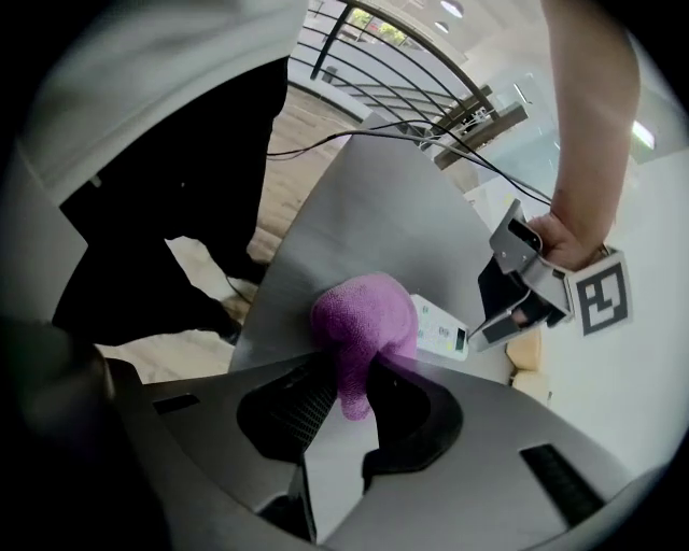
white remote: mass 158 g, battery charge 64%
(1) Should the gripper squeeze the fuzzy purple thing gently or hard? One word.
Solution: Gently
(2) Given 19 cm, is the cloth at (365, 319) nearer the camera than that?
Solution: Yes.
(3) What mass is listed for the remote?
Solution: The remote's listed mass is 158 g.
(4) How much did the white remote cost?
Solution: I can't tell the price of the remote from the photo.
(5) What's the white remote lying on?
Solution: It's lying on the grey table.
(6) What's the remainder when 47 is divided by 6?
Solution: It's 5
